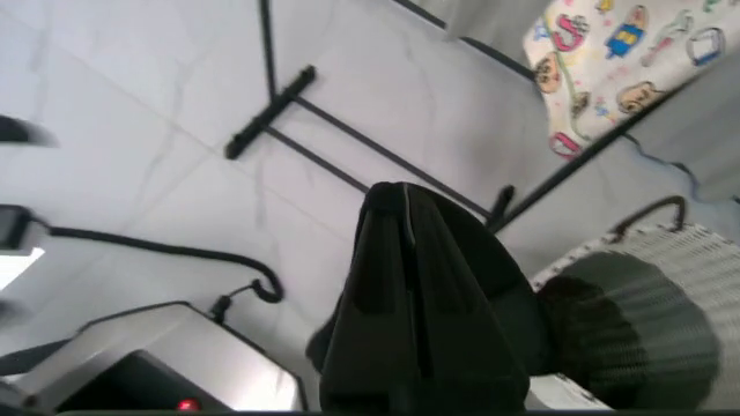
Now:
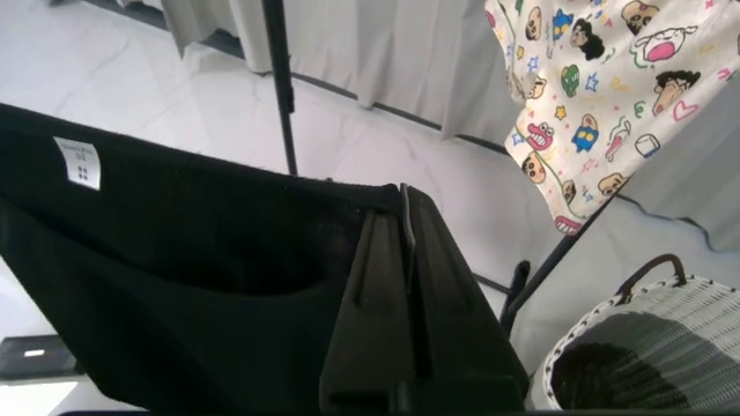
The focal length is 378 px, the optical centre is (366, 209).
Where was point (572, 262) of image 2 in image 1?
[558, 194]
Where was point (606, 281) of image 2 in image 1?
[588, 218]
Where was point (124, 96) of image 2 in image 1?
out of view
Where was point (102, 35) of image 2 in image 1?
out of view
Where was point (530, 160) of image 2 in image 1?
[547, 62]
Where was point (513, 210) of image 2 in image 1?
[508, 132]
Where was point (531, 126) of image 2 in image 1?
[562, 18]
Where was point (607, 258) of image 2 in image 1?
[593, 194]
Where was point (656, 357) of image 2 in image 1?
[621, 296]
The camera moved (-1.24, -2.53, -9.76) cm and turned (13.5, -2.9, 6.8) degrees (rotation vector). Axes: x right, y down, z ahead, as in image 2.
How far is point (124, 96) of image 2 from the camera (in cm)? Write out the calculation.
Same point in image 1: out of view, so can't triangulate
Depth: about 163.8 cm
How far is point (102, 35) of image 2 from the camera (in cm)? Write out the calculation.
Same point in image 1: out of view, so can't triangulate
Depth: about 193.7 cm
